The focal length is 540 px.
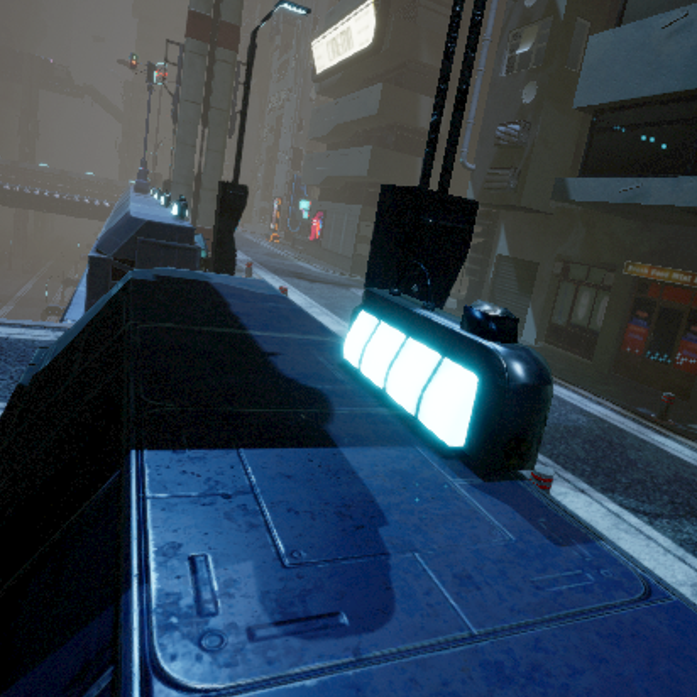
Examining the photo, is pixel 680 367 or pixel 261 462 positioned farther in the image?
pixel 680 367

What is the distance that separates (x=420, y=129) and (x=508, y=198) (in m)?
14.1

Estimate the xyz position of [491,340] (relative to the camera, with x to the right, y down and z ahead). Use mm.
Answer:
(481, -25, 1766)

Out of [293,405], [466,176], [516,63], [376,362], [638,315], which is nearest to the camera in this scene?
[293,405]

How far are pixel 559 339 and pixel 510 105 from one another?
7.30m

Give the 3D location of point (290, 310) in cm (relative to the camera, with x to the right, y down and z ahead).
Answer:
(-41, -28, 406)

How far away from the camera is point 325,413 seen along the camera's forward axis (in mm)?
2075

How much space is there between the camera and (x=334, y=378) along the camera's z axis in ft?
8.36

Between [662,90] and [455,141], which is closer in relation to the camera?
[455,141]

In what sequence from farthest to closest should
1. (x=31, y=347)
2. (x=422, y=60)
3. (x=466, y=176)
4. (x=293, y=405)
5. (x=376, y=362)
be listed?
(x=466, y=176), (x=422, y=60), (x=31, y=347), (x=376, y=362), (x=293, y=405)

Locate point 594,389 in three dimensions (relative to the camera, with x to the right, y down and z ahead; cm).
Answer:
(562, 94, 1184)

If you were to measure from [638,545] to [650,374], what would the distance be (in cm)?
869

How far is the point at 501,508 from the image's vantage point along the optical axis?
1541 mm

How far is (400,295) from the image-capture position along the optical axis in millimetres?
2552

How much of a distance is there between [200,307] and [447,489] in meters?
2.47

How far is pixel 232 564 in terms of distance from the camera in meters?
1.14

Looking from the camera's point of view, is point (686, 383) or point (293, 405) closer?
point (293, 405)

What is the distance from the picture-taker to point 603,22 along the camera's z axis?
1463 cm

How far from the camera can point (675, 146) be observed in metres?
9.52

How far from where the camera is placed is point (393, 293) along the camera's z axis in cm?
254

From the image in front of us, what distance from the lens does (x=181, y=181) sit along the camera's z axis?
2553cm

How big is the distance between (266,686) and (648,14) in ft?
43.9

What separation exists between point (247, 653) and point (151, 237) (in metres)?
11.1
